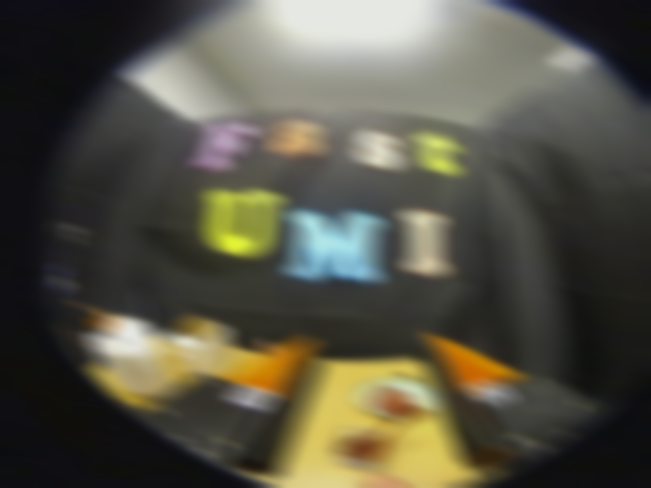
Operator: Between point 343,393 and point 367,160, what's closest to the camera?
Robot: Point 343,393
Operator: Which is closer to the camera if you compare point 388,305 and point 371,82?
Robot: Point 388,305
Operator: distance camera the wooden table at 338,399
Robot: Around 46.1cm
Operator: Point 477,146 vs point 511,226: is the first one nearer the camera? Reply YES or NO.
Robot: NO
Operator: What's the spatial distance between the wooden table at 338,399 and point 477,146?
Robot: Around 145.9cm
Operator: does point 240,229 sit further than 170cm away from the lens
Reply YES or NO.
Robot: NO
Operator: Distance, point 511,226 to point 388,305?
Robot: Around 65.6cm
